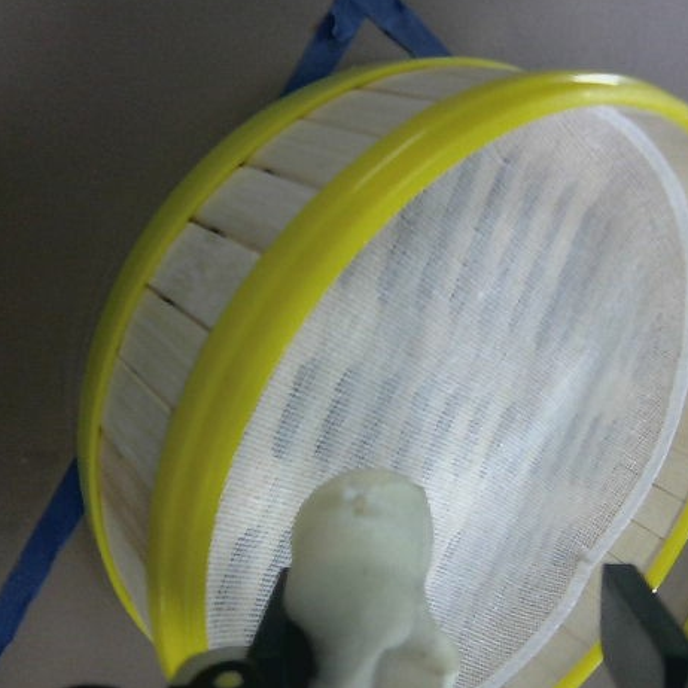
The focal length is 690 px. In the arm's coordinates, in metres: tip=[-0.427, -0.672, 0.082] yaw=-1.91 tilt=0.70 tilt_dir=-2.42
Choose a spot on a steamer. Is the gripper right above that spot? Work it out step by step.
Steamer: pixel (466, 274)
Going straight down, the gripper lands at: (291, 448)
Error right in the image ≈ 0.047 m
Error up in the image ≈ 0.056 m
Image right, in the arm's axes = (cos(yaw), sin(yaw)) = (cos(-1.91), sin(-1.91)) = (-0.333, -0.943)
Image up, in the arm's axes = (-sin(yaw), cos(yaw)) = (0.943, -0.333)
Move = error right * image right + error up * image up = 0.047 * (-0.333, -0.943) + 0.056 * (0.943, -0.333) = (0.037, -0.063) m
Target = tip + move = (-0.427, -0.672) + (0.037, -0.063) = (-0.390, -0.735) m
Length of the move = sqrt(0.037^2 + (-0.063)^2) = 0.073 m
Lined up (within 0.02 m)? 0.073 >= 0.02, so no
